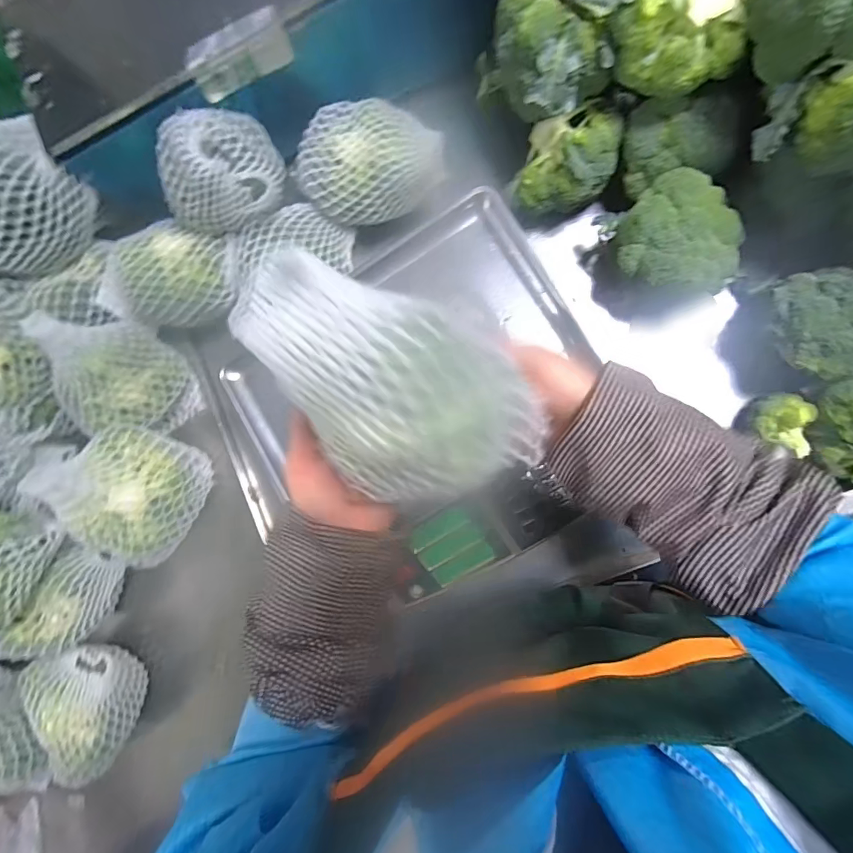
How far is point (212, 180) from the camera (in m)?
0.424
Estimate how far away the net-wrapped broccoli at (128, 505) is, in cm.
51.9
